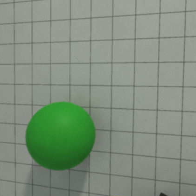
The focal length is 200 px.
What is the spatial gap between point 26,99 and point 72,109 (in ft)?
0.309

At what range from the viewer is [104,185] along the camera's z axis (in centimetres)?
22.3

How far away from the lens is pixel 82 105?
0.227 metres

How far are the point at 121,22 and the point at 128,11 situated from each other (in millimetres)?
12

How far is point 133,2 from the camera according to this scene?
0.668 ft

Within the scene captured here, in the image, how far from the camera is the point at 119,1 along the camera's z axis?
208mm

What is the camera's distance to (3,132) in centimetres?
26.3

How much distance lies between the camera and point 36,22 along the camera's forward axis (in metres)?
0.241

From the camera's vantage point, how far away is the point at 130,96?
8.24 inches

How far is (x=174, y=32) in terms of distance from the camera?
192 mm

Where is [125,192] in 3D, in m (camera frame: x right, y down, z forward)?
(0.031, 0.105, 0.216)

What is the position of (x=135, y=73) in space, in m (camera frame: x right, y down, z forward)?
(0.041, -0.026, 0.206)

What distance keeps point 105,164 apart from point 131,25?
15.6 cm

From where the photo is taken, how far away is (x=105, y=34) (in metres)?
0.215

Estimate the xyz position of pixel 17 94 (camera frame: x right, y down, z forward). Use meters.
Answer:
(-0.099, -0.004, 0.254)
